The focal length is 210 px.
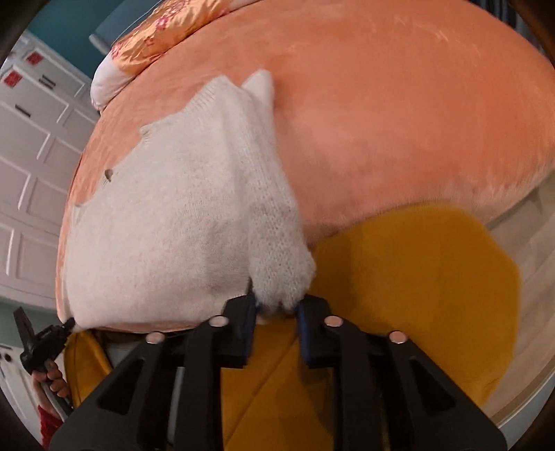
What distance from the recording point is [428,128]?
0.443ft

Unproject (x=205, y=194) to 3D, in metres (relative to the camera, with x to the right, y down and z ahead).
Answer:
(-0.059, -0.025, 0.164)

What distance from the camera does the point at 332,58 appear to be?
0.200 metres

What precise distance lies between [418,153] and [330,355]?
0.505 ft

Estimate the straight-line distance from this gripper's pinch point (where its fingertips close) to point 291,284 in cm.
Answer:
3.1

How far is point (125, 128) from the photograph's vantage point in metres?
0.400

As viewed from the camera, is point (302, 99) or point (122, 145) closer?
point (302, 99)

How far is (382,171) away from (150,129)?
0.979 ft

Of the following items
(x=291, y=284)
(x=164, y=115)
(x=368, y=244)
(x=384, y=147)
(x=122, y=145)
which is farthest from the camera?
(x=122, y=145)

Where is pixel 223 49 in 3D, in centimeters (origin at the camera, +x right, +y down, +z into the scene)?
(-11.7, -37.3, 32.5)

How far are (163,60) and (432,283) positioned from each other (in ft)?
3.167

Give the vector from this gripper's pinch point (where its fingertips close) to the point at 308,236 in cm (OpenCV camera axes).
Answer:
(2.0, -2.9, 2.1)

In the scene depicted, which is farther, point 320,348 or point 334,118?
point 334,118

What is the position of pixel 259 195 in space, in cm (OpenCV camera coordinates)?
(-1.1, -1.7, 11.9)

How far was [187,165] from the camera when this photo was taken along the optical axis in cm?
18.4

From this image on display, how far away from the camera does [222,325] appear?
75 mm

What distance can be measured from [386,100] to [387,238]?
13.5 cm

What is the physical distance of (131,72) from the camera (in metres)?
0.642

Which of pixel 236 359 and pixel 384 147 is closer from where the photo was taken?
pixel 236 359

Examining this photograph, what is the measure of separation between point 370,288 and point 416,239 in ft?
0.141

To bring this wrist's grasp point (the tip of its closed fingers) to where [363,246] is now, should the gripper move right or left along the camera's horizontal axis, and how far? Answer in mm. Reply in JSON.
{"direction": "right", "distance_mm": 52}

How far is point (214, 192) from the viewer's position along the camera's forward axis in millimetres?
161

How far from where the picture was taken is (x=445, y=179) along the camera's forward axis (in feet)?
0.395

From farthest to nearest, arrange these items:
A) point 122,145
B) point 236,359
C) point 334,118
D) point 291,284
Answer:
point 122,145
point 334,118
point 291,284
point 236,359

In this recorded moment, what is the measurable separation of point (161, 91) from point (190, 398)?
0.555 metres

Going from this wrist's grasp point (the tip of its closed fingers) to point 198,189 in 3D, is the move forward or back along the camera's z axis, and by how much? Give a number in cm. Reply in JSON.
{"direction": "forward", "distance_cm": 3.9}

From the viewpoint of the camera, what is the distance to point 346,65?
188 millimetres
